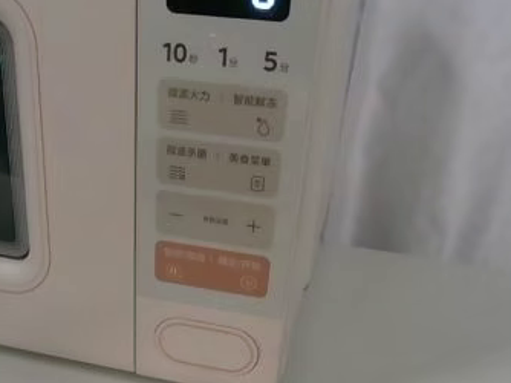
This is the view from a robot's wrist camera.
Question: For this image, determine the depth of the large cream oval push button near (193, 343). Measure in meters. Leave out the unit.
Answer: 0.33

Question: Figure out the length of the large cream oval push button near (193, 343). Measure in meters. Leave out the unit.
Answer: 0.06

